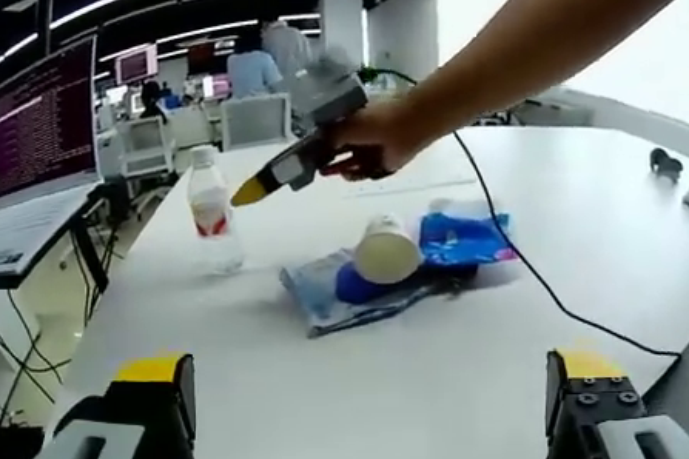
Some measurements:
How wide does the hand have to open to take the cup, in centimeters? 7.3 cm
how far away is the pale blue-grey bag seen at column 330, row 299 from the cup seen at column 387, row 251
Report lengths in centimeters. 8.6 cm
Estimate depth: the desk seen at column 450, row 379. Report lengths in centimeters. 26.5 cm
